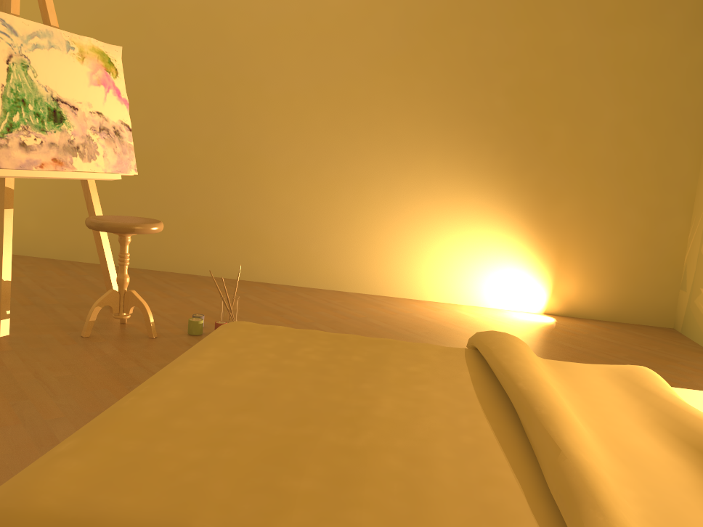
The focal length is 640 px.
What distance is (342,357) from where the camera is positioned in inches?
62.1

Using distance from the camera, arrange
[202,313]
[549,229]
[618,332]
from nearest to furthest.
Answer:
[202,313], [618,332], [549,229]

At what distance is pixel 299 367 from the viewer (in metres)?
1.47

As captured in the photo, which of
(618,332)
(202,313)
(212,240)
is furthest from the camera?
(212,240)

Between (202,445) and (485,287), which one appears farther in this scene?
(485,287)

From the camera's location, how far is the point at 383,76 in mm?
4444

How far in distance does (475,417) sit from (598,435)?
0.76ft

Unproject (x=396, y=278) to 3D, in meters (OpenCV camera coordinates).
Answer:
(0.33, 0.11, 4.62)

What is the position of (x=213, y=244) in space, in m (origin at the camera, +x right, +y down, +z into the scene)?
(-1.01, -0.14, 4.75)

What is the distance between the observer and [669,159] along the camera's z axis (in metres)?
4.30

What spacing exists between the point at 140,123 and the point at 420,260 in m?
2.26

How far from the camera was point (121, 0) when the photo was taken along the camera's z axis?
4.59 m

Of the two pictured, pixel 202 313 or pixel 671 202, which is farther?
pixel 671 202

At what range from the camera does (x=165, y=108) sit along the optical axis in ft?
15.3

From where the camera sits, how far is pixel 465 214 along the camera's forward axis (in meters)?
4.50

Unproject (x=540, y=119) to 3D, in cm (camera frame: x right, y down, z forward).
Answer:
(128, -98, 436)

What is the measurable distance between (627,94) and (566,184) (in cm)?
70

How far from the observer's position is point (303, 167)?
4.59 m

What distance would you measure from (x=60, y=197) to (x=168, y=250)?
35.8 inches

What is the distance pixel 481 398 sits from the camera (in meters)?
1.37

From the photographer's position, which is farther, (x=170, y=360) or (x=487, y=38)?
(x=487, y=38)

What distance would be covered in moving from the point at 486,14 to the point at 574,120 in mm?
928

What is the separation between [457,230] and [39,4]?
2843 millimetres
